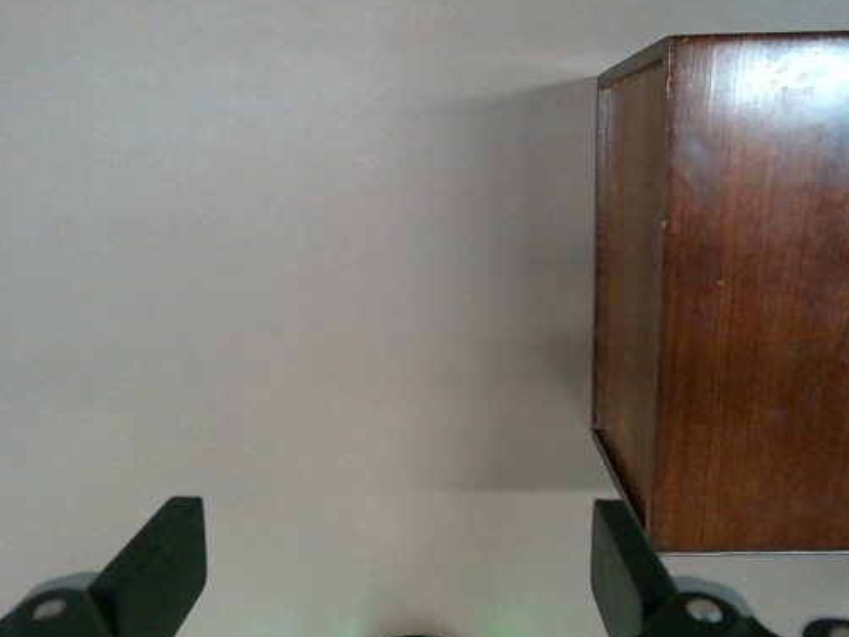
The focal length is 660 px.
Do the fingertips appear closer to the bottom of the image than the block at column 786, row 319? yes
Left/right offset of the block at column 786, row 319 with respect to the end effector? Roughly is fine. 23 cm to the right
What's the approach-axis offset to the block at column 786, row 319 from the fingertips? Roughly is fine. approx. 26 cm
